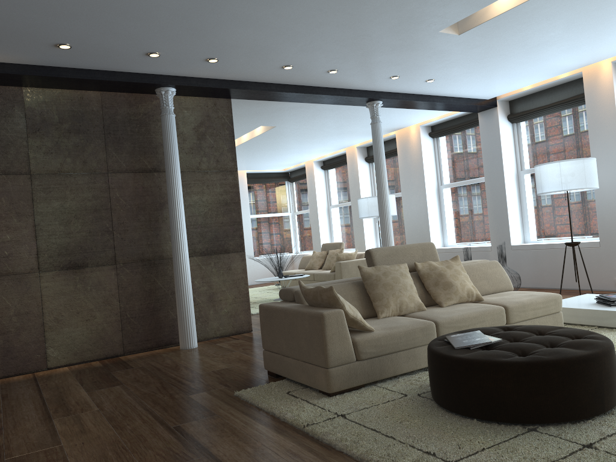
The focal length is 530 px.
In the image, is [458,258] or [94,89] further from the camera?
[94,89]

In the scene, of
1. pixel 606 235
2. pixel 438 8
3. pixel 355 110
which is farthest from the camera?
pixel 355 110

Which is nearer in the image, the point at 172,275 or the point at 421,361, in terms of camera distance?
the point at 421,361

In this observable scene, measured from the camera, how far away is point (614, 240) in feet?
23.2

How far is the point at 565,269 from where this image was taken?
7693mm

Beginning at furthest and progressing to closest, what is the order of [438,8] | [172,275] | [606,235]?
[606,235]
[172,275]
[438,8]

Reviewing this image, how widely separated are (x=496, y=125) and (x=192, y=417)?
695cm

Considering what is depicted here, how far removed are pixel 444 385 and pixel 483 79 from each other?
529 centimetres

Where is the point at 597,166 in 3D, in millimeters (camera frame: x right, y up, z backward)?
(3900, 871, -7182)

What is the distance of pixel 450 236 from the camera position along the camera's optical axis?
1001 cm

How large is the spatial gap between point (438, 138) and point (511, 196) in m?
2.15

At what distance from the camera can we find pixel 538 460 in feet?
7.66

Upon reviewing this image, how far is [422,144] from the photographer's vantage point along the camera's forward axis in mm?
10049

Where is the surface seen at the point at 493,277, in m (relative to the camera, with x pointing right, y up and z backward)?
(1.81, -0.45, -5.20)

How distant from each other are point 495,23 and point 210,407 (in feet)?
14.3

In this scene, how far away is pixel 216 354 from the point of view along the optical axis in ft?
17.8

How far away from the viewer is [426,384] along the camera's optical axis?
143 inches

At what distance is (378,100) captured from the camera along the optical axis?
735 centimetres

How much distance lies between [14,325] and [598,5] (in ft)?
21.0

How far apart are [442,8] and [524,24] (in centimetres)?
111

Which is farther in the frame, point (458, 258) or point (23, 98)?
point (23, 98)

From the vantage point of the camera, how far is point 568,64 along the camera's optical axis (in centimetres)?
683

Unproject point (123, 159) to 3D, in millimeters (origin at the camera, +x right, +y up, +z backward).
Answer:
(-2054, 792, -5924)
